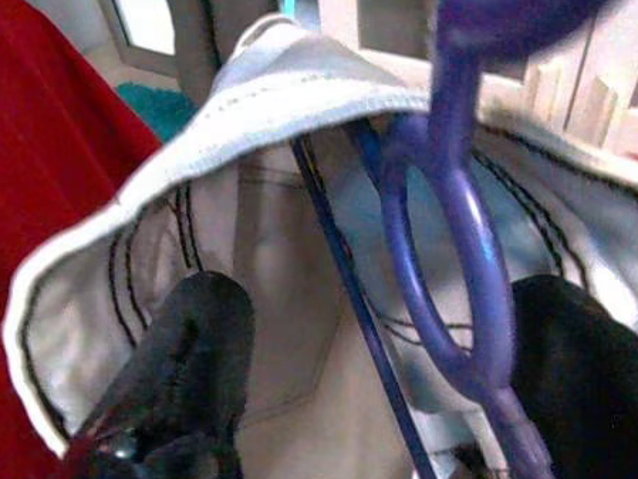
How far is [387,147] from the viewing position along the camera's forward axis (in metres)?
0.082

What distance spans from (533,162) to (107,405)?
69 mm

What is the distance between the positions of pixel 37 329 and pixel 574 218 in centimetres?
9.1

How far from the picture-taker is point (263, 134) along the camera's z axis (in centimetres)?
8.2

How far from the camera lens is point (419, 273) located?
0.100 meters

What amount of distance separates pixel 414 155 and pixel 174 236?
0.196 ft

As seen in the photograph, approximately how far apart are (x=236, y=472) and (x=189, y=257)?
0.063 metres

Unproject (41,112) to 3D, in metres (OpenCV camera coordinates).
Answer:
(-0.139, -0.063, 0.294)

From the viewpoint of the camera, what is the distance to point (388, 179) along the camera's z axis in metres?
0.091

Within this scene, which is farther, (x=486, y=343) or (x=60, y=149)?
(x=60, y=149)

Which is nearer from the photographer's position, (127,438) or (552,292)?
(127,438)

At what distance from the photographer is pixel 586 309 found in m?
0.082

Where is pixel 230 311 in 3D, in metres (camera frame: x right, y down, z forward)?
(-0.013, 0.011, 0.087)

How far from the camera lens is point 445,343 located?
9.1 centimetres

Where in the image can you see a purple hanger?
(449, 212)

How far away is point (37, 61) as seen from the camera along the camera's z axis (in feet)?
0.972

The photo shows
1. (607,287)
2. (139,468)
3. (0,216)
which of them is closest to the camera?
(139,468)

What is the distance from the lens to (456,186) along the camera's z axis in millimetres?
69
